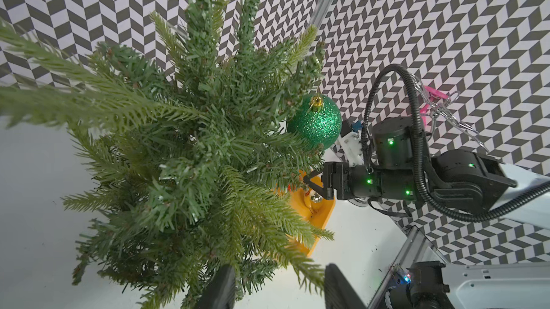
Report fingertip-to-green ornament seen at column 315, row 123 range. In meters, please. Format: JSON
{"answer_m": 0.133}
